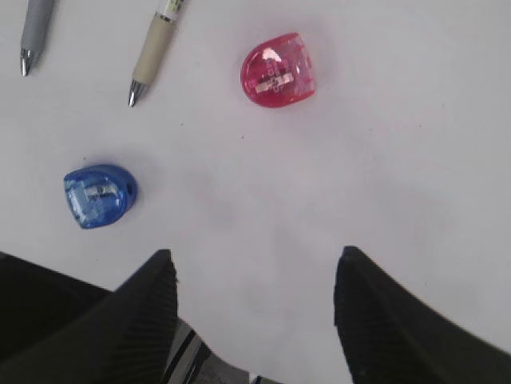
Suppose the planner flips the frame vertically. Which side, right or left, holds the blue sharpener? Format: JSON Answer: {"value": "left"}
Starting at the middle of the photo, does the path to the blue sharpener head towards or away from the left border? Format: JSON Answer: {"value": "towards"}
